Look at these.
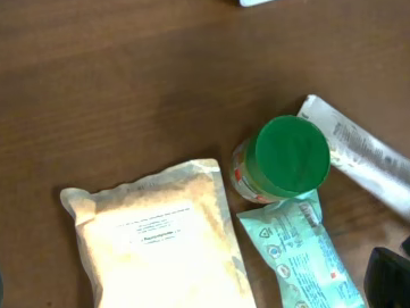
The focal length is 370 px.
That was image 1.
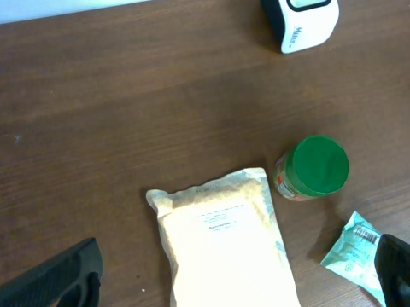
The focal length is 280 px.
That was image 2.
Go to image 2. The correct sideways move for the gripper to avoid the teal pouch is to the left.
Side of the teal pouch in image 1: right.
